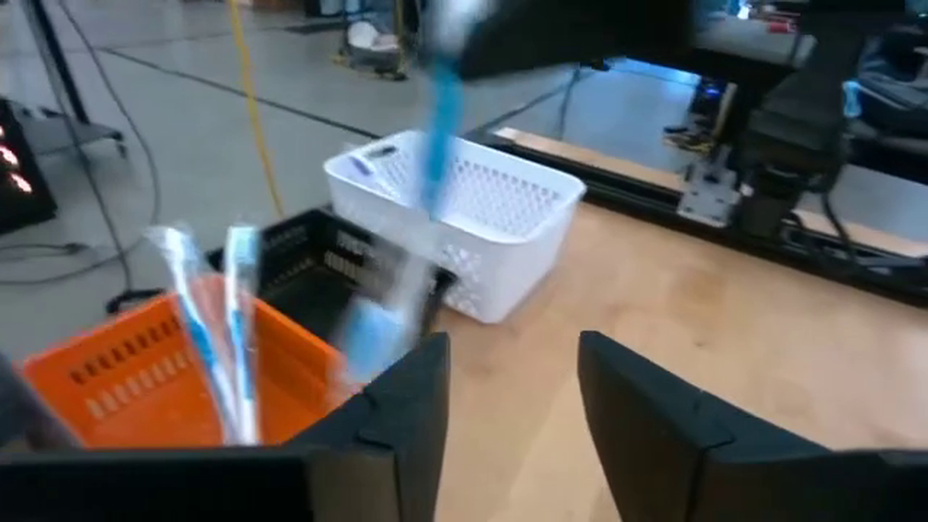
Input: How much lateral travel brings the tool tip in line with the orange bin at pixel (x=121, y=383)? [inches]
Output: Left 8.5 in.
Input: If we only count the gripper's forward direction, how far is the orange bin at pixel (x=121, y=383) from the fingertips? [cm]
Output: 13.8 cm.
